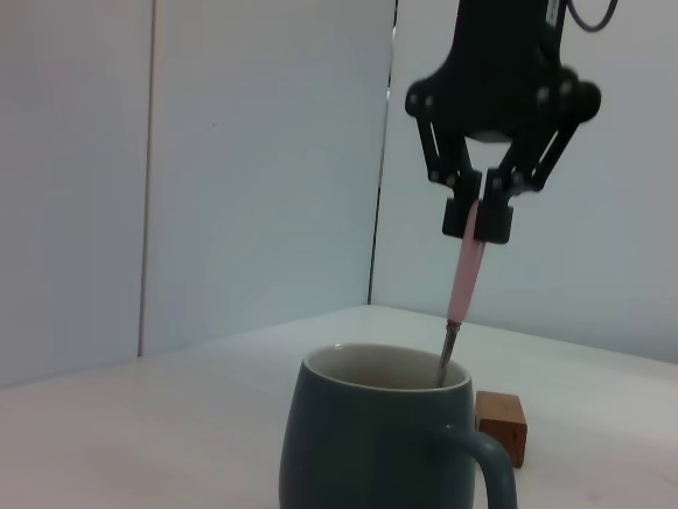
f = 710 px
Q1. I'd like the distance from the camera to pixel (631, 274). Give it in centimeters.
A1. 80.8 centimeters

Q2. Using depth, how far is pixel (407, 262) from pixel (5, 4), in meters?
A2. 0.579 meters

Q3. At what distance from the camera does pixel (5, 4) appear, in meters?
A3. 0.466 meters

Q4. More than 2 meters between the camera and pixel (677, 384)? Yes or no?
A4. no

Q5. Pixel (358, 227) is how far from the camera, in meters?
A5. 0.901 meters

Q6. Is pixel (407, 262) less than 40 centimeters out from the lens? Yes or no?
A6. no

